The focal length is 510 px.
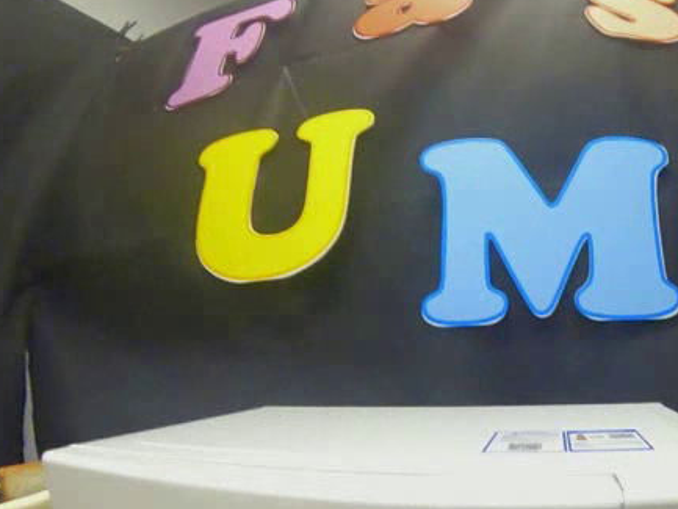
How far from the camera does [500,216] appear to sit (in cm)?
66.4

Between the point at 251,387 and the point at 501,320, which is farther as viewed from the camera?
the point at 251,387

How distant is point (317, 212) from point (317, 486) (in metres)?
0.633

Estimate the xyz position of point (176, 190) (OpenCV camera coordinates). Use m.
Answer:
(-0.312, -0.153, 0.937)

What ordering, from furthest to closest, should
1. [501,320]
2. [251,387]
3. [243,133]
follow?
[243,133] > [251,387] > [501,320]

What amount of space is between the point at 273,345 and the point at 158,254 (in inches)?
12.65

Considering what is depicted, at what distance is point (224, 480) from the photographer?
0.203 m

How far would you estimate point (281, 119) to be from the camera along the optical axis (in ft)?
2.946

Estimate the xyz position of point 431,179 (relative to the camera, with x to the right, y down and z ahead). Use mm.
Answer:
(125, -126, 733)

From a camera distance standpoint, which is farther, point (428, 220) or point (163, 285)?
point (163, 285)

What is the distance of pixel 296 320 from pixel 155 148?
565mm

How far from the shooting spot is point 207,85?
102.4 centimetres

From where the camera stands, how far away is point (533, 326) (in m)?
0.596

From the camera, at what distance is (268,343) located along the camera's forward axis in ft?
2.477

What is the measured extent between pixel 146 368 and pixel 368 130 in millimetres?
568

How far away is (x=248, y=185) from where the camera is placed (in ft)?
2.851

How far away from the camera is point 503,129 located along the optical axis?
716 millimetres

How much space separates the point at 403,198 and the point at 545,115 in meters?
0.249

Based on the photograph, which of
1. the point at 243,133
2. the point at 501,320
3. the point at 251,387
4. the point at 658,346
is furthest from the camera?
the point at 243,133

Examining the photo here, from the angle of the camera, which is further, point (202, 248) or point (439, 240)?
point (202, 248)

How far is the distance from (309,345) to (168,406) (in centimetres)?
29.0

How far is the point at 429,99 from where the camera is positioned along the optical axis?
31.12 inches

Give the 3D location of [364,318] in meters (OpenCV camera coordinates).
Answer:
(0.035, 0.101, 0.704)
